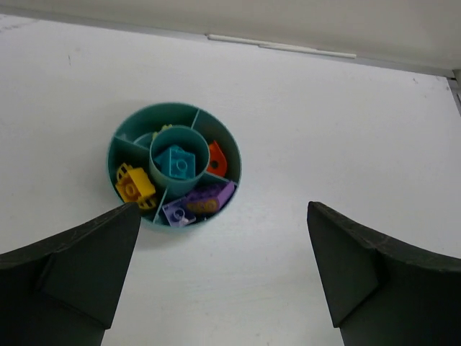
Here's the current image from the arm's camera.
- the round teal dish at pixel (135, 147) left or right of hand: left
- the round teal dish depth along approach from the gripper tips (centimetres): 14
